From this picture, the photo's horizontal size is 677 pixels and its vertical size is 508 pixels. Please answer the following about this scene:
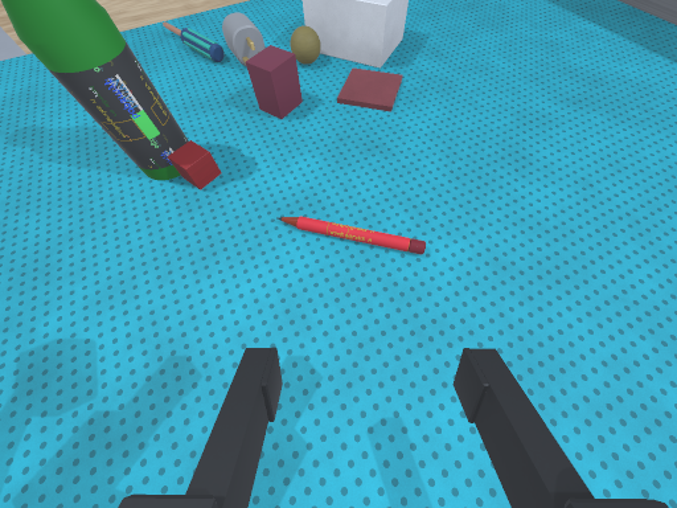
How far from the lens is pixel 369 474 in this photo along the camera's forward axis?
15.7cm

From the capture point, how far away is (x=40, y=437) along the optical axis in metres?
0.171

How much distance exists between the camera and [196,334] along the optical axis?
0.199 meters

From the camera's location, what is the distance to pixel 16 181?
0.277 m

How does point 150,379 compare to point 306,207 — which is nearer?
point 150,379

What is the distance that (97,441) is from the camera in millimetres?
169

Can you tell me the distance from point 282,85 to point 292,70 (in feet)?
0.067

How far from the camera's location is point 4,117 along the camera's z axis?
32.9 cm

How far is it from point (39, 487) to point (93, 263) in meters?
0.153

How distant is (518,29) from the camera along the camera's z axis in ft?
1.282

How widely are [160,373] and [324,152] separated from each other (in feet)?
0.797

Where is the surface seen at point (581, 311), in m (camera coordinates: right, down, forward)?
(0.182, 0.043, 0.198)

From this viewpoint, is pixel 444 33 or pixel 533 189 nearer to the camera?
pixel 533 189

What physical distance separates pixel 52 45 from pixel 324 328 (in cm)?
25.5

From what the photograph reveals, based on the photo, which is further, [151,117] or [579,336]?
[151,117]

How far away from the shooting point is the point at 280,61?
0.273 meters

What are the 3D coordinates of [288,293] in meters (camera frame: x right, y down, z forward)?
(-0.040, 0.031, 0.211)
